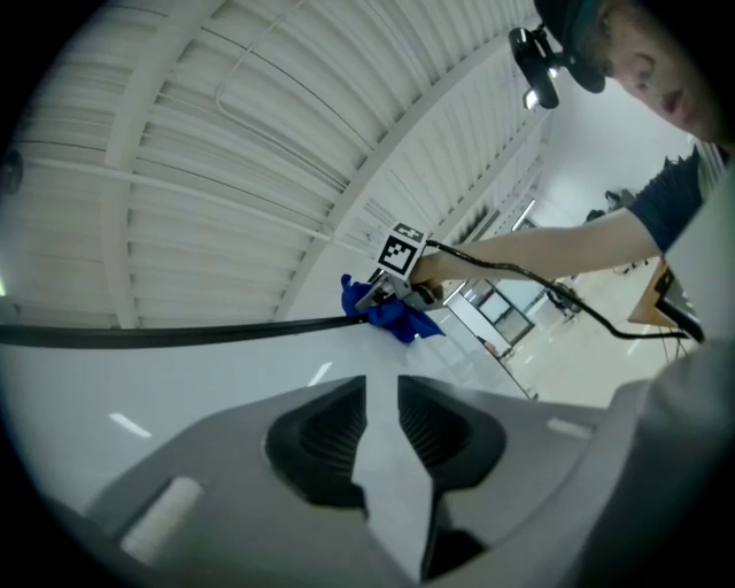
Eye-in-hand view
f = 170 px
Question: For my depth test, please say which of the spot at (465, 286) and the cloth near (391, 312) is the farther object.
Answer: spot at (465, 286)

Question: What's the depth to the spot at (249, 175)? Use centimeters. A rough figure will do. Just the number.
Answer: 83

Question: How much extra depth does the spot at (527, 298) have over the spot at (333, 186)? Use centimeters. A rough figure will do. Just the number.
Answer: 305

